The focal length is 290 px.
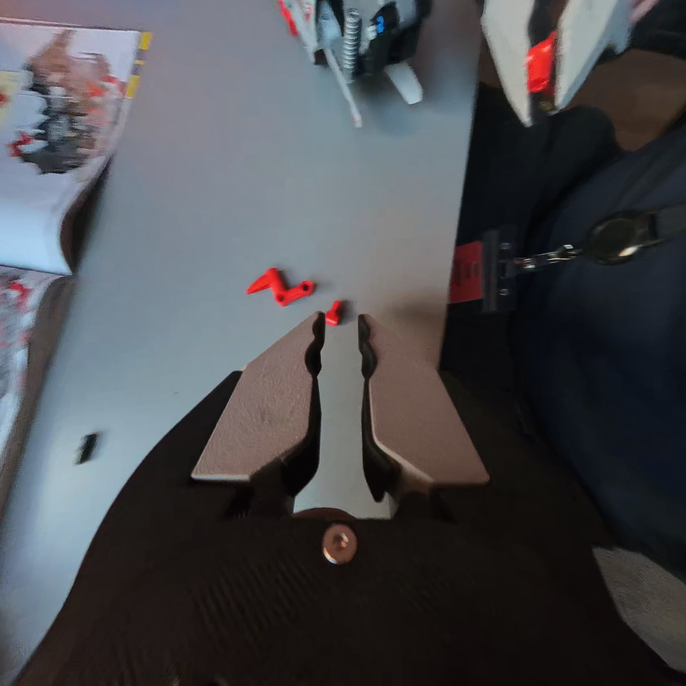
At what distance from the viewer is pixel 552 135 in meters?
0.281

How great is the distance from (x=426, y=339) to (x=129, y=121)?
25.4 centimetres

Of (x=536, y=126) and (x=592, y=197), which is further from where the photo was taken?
(x=536, y=126)

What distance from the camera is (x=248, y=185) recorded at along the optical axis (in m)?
0.192

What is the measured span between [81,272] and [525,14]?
27.4 cm

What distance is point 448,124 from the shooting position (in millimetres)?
193

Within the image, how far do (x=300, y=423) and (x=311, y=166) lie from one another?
182 mm

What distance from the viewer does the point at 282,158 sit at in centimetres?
19.4

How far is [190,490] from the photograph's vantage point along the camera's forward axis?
0.202 feet

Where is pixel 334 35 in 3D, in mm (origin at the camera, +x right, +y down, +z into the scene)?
(-5, -176, 165)

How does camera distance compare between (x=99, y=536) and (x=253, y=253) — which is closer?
(x=99, y=536)

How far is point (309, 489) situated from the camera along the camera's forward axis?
0.531 feet

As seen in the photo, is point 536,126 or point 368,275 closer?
point 368,275

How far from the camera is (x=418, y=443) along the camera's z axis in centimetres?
7.2

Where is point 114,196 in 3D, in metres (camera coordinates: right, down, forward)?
(-0.154, -0.099, 0.195)

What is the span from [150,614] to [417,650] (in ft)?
0.126

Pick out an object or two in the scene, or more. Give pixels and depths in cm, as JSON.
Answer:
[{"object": "grey table", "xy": [259, 185], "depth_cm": 19.2}, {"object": "instruction booklet", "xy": [59, 122], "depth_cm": 20.4}]

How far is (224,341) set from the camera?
0.581 ft
